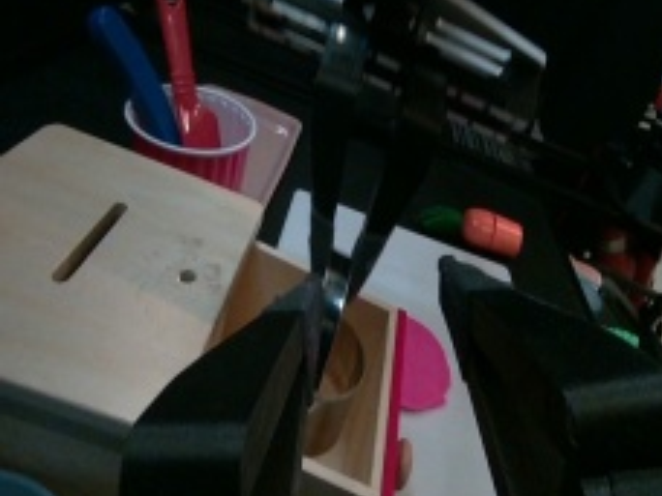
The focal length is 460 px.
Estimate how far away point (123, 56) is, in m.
0.301
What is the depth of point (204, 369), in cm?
8.8
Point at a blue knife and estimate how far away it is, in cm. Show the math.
Pixel: (152, 108)
Endpoints: (128, 82), (153, 68)
Span in the image = √((153 - 128)² + (82 - 68)²) = 29 px
Real span ≈ 1.9 cm
Distance from the camera = focal length · real span / span in the image = 460 · 1.9 / 29 = 30.1 cm
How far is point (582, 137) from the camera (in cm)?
85.7
